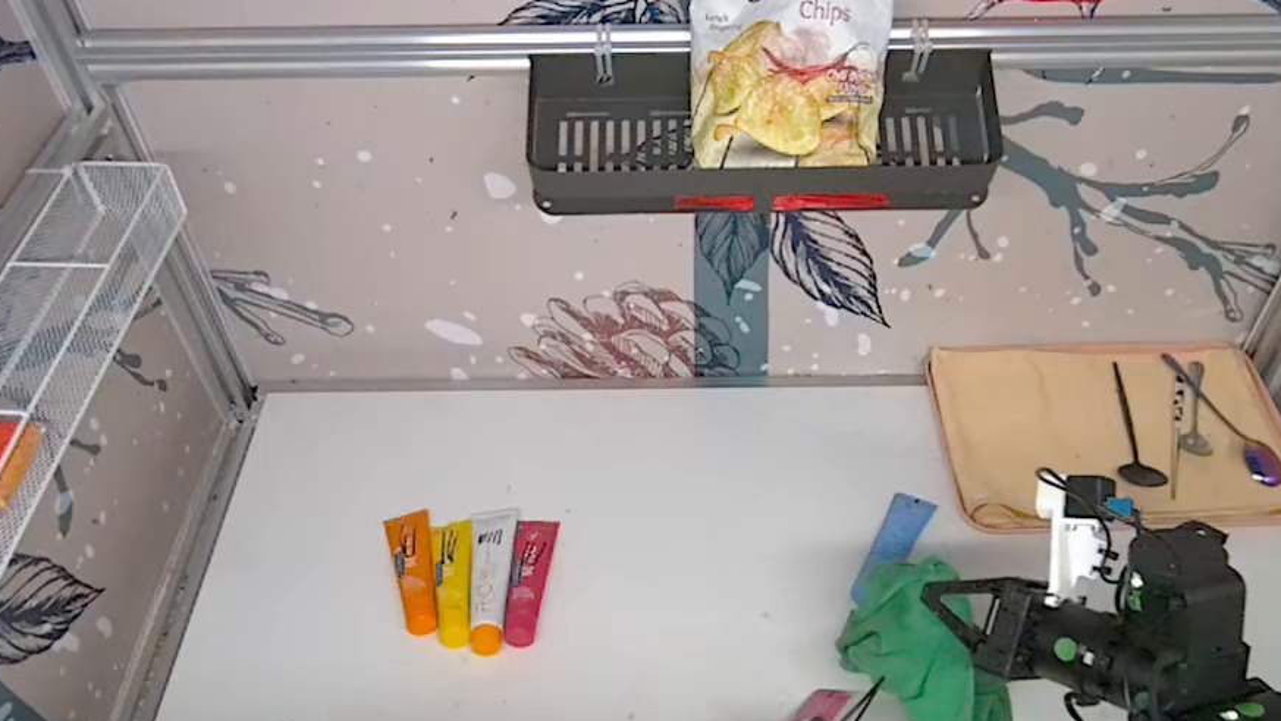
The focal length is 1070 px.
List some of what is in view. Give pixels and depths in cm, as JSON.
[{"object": "white wire shelf basket", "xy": [75, 251], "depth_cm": 91.2}, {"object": "black ladle", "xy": [1139, 473], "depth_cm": 114.2}, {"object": "yellow toothpaste tube", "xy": [452, 544], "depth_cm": 108.2}, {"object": "orange toothpaste tube", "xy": [411, 538], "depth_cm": 108.7}]
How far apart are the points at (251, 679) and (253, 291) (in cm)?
44.3
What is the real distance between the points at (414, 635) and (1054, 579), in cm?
59.1
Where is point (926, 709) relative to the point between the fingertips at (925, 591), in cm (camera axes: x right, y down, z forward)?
0.1, 9.1, 0.0
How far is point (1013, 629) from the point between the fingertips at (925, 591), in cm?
10.8
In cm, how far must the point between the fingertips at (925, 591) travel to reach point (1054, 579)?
11.1
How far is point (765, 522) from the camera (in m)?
1.104
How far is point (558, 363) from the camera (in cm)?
126.6
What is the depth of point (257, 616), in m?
1.040
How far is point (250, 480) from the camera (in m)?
1.160
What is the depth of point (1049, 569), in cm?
73.9
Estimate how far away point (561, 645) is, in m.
1.005
